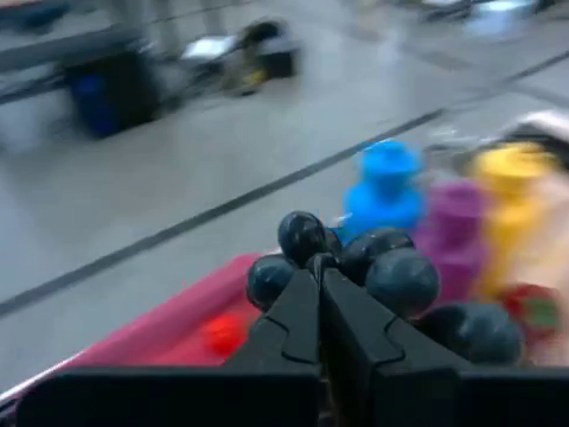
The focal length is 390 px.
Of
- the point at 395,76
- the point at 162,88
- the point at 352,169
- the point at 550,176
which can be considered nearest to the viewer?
the point at 550,176

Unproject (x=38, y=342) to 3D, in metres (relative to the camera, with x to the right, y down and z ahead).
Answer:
(-0.911, 0.476, 1.401)

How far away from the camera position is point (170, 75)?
3.19 meters

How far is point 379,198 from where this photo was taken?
36.5 cm

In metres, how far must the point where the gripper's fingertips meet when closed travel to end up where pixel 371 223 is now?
0.27

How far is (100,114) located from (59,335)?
1.47 meters

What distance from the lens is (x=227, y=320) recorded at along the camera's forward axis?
0.40 metres

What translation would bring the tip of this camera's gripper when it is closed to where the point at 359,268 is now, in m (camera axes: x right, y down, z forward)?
(0.021, 0.002, 0.047)

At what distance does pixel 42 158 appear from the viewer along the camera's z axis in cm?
240.8

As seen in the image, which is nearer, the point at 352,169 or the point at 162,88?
the point at 352,169

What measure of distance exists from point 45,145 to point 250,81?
1581 mm

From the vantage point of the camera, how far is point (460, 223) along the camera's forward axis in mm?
304

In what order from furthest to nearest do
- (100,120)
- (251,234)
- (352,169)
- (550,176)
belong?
1. (100,120)
2. (352,169)
3. (251,234)
4. (550,176)

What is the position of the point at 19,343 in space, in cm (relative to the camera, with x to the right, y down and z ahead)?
(-98.2, 48.1, 140.1)

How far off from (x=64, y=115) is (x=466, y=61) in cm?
332.1

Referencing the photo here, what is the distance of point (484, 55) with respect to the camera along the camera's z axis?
3423mm

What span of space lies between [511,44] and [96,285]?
401.2 centimetres

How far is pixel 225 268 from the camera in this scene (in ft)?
1.41

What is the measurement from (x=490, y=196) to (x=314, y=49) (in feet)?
12.30

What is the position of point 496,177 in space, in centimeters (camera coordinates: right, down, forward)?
(19.0, -3.3, 34.4)

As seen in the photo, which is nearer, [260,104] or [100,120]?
[100,120]

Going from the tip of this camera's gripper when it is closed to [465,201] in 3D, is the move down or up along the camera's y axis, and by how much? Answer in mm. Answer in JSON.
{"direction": "up", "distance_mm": 30}

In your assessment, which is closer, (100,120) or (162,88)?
(100,120)

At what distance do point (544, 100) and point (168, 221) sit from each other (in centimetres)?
272.9

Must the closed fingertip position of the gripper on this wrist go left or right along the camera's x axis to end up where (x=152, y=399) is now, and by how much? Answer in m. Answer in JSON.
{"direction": "left", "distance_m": 0.022}

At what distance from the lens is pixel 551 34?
3711 millimetres

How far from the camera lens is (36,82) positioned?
242.7 centimetres
